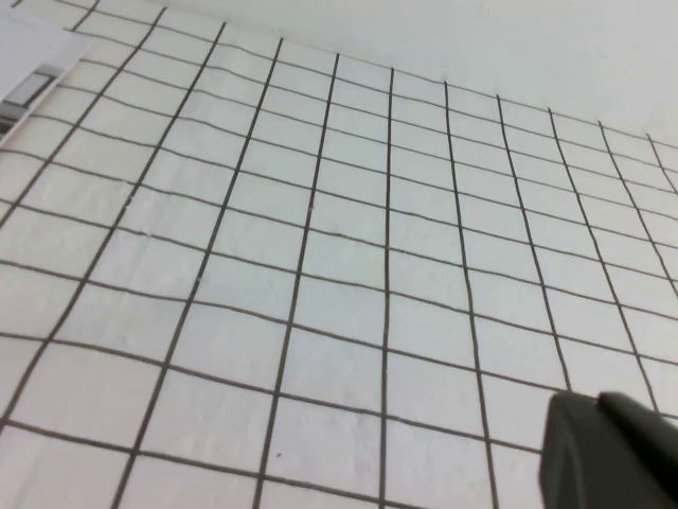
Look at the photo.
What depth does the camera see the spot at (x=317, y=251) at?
0.351 metres
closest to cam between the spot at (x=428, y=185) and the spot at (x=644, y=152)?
the spot at (x=428, y=185)
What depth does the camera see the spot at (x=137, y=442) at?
0.246 metres
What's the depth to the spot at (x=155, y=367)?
0.272 metres
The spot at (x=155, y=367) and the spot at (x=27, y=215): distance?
0.109 metres
